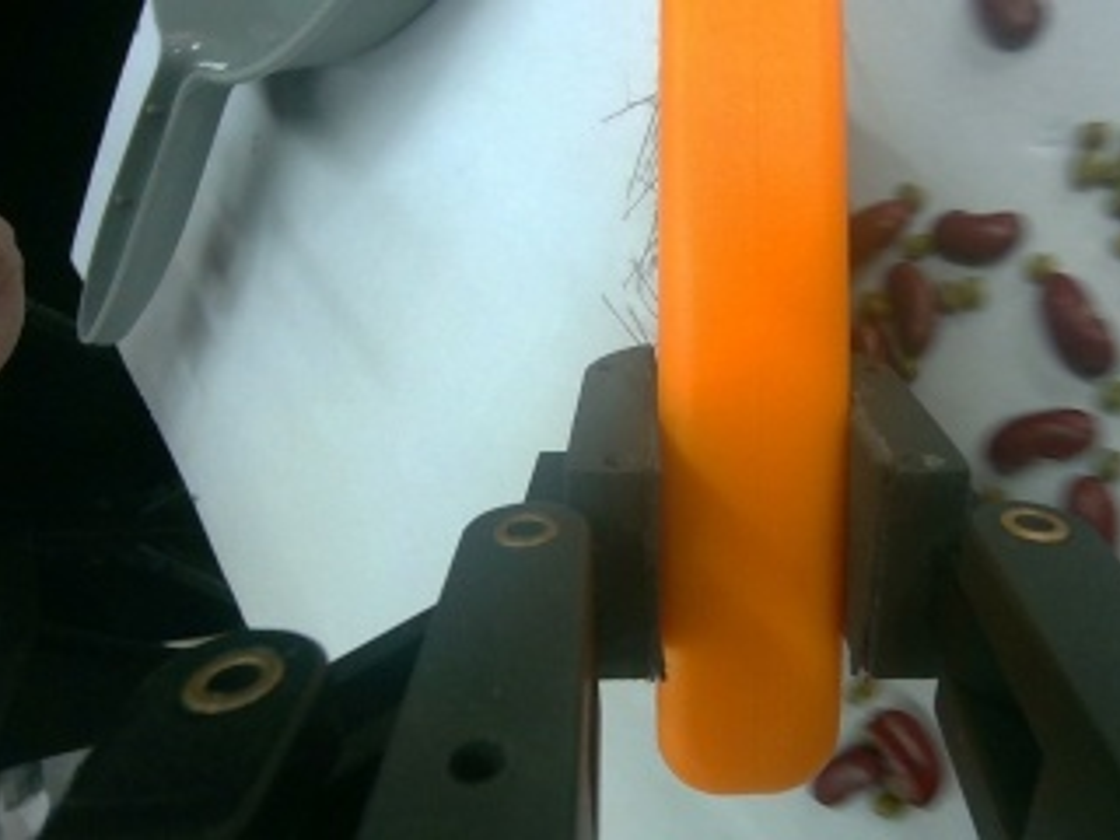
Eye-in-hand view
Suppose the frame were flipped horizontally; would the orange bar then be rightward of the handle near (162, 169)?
no

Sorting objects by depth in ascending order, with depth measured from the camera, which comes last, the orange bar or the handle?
the handle

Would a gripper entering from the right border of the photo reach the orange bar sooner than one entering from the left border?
yes

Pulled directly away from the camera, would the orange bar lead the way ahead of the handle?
no

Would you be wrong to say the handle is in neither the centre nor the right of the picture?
no

